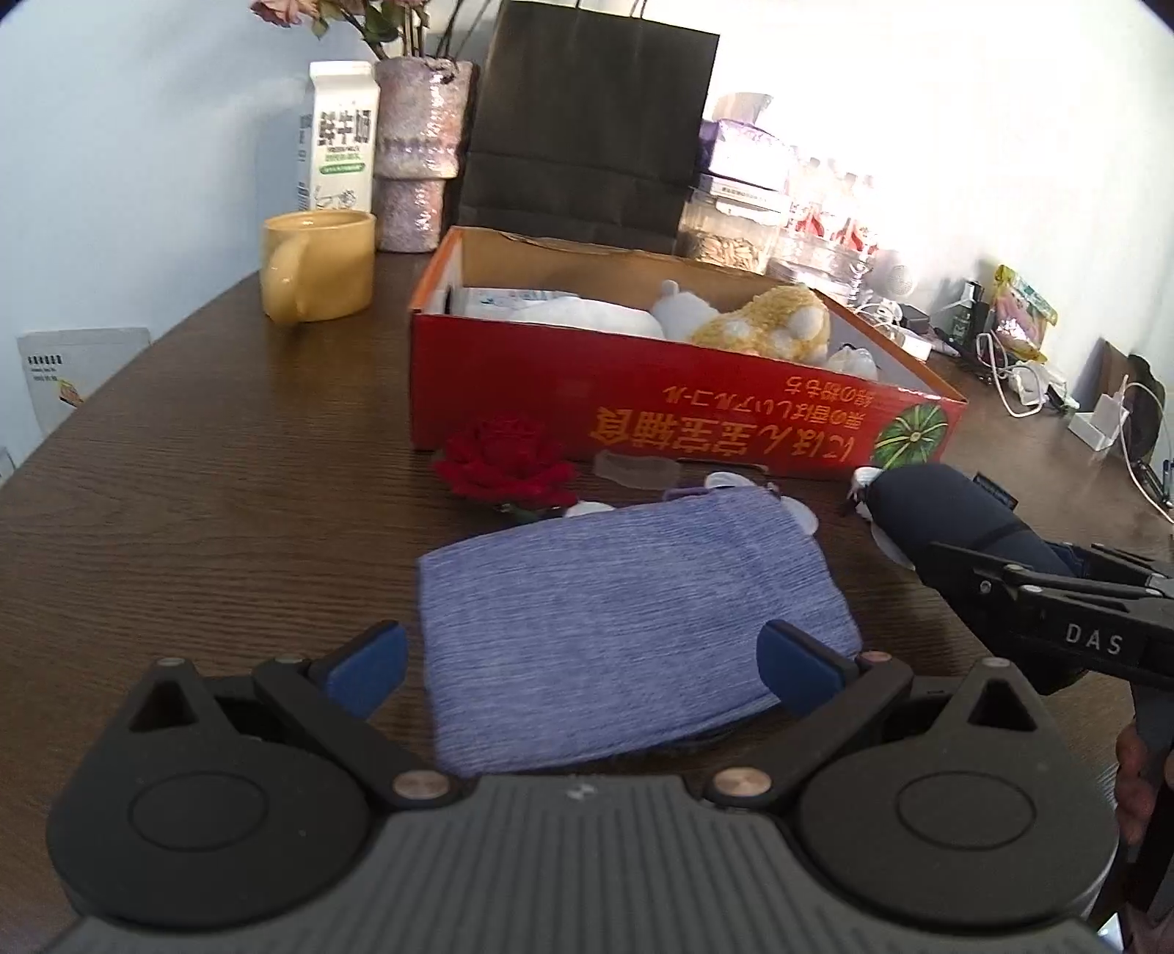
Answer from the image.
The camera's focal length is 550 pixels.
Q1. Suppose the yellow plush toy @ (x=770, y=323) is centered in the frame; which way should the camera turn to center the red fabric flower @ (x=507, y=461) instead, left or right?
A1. Left.

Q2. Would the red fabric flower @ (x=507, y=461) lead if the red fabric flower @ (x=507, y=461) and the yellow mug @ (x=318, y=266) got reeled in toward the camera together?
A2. Yes.

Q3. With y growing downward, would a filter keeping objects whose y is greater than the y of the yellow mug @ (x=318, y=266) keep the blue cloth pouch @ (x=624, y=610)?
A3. Yes.

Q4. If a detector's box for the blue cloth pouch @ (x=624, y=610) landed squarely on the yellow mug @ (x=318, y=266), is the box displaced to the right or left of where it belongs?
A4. Left.

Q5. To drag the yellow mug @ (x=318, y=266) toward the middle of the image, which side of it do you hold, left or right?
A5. Right.

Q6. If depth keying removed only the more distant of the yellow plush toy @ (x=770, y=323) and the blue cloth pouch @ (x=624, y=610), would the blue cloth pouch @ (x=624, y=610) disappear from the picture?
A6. No.

